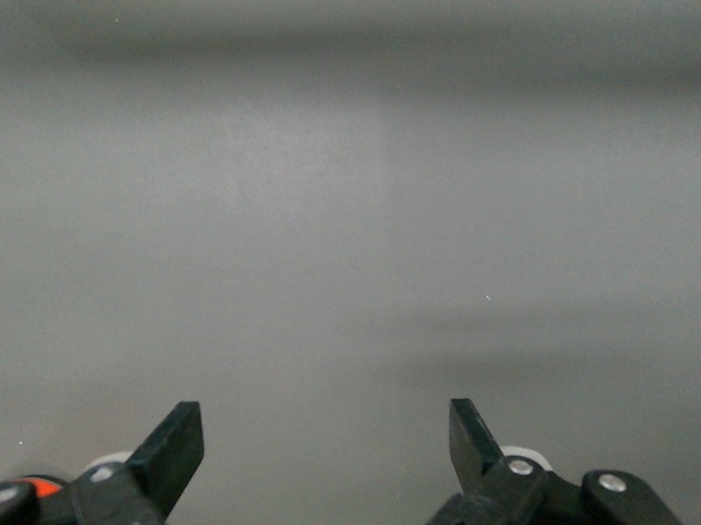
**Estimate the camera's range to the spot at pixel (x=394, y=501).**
24.7 inches

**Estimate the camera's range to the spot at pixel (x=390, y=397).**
24.0 inches

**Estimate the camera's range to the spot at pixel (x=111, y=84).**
22.4 inches

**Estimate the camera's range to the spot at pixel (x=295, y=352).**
23.8 inches

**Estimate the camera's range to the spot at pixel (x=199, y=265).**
23.4 inches

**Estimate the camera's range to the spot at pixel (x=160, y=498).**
4.8 inches

